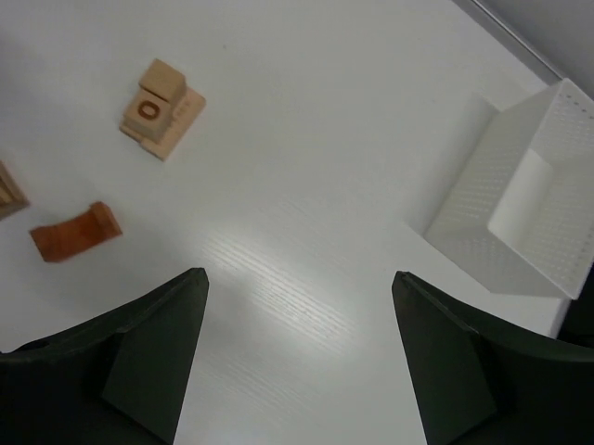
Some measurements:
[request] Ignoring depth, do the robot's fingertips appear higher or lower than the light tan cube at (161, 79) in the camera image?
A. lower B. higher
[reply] A. lower
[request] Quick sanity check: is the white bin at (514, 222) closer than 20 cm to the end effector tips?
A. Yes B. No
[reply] B. No
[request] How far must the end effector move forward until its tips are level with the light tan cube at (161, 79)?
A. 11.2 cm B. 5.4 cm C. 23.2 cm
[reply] C. 23.2 cm
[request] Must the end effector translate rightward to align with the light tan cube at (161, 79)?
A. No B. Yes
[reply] A. No
